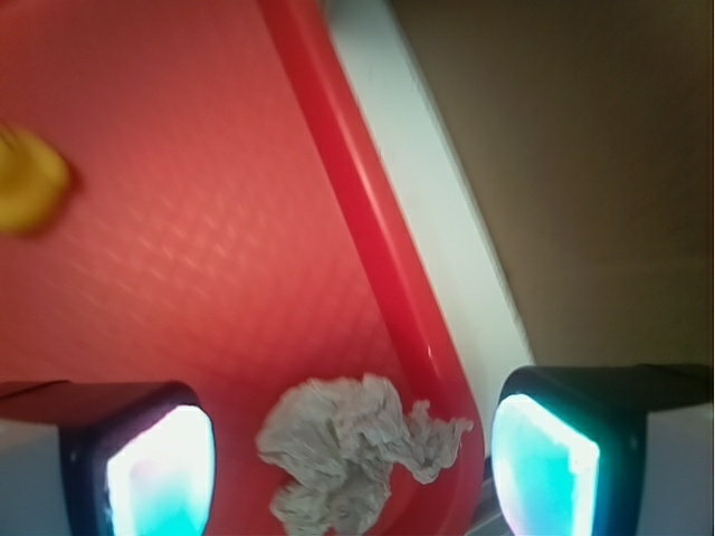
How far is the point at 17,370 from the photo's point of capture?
0.113 meters

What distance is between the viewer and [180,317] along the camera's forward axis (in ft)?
0.419

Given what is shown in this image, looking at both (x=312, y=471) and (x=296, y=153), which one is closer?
(x=312, y=471)

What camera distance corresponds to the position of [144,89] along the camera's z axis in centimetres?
13.2

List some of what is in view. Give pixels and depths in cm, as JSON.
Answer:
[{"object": "paper", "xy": [352, 451], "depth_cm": 11.4}]

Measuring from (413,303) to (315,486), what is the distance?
0.227ft

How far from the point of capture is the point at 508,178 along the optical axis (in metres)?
0.144

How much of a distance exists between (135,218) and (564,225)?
0.153m

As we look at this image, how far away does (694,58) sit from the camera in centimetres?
7.7

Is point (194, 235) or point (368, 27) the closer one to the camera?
point (194, 235)

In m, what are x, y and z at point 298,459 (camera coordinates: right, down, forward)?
(-0.013, 0.060, 0.117)

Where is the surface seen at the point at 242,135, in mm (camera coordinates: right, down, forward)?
(-37, -53, 139)

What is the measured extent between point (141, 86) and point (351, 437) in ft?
0.475

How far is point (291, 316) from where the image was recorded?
0.449 ft

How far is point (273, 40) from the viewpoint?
0.474 ft

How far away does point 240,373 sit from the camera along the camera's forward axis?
0.428ft

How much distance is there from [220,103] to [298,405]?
114 mm

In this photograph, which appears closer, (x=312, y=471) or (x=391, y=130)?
(x=312, y=471)
